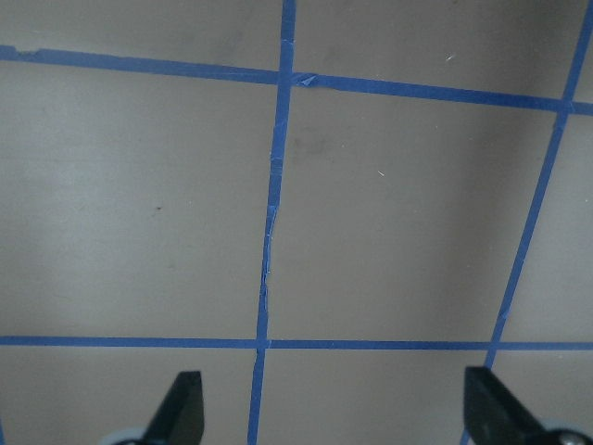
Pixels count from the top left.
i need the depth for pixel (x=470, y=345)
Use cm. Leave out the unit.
44
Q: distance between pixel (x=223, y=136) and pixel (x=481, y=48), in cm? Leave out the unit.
21
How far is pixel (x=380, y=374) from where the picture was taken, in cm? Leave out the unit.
44
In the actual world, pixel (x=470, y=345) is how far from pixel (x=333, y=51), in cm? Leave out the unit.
31
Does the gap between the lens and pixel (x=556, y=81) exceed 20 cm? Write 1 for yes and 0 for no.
1
